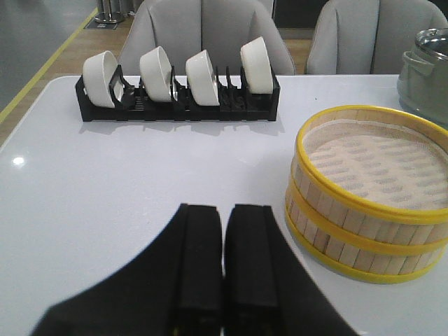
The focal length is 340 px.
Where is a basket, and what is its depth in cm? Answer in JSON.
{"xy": [367, 190], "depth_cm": 43.1}
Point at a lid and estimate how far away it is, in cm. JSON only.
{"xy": [431, 41], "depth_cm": 75.5}
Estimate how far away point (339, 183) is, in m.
0.438
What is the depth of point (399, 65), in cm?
107.6
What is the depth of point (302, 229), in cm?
46.2
